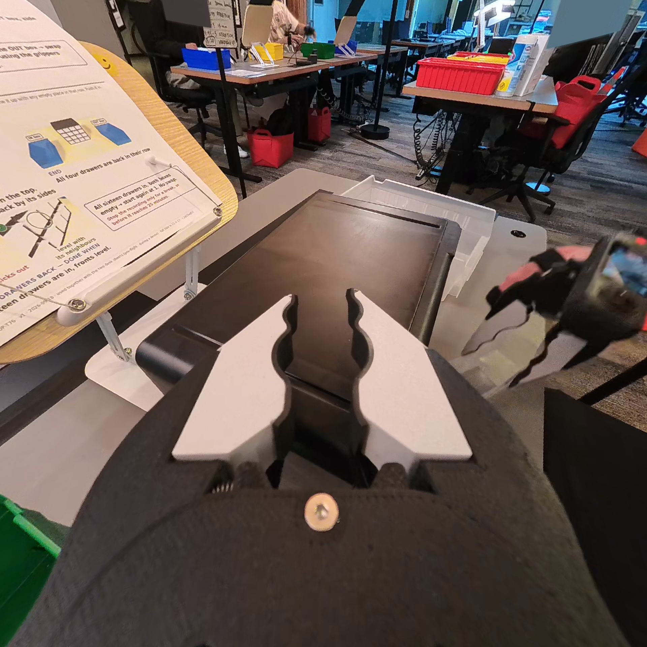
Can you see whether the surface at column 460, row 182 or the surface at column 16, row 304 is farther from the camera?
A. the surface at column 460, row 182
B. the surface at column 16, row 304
A. the surface at column 460, row 182
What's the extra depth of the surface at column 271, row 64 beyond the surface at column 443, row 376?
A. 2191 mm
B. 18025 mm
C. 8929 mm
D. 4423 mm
A. 2191 mm
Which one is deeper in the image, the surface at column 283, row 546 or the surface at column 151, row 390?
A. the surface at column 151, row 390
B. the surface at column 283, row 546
A. the surface at column 151, row 390
